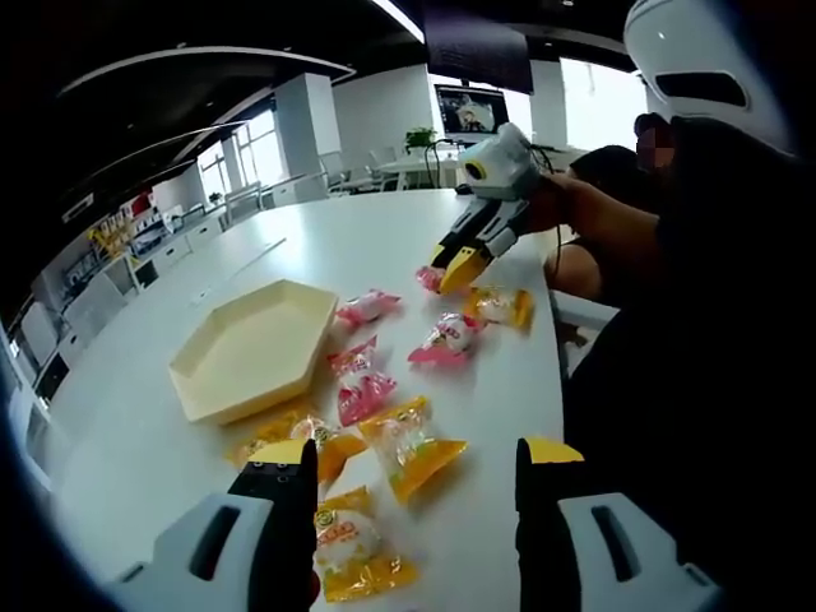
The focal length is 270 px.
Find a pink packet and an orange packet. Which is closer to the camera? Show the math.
Pink packet: pixel (451, 338), depth: about 21.5 cm
Orange packet: pixel (494, 305), depth: about 24.9 cm
Compare the depths: 21.5 < 24.9
Closer to the camera: pink packet
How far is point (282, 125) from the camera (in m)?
3.142
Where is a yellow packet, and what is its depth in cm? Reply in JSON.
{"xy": [412, 455], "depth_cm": 13.8}
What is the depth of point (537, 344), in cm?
22.5
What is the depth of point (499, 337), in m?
0.240
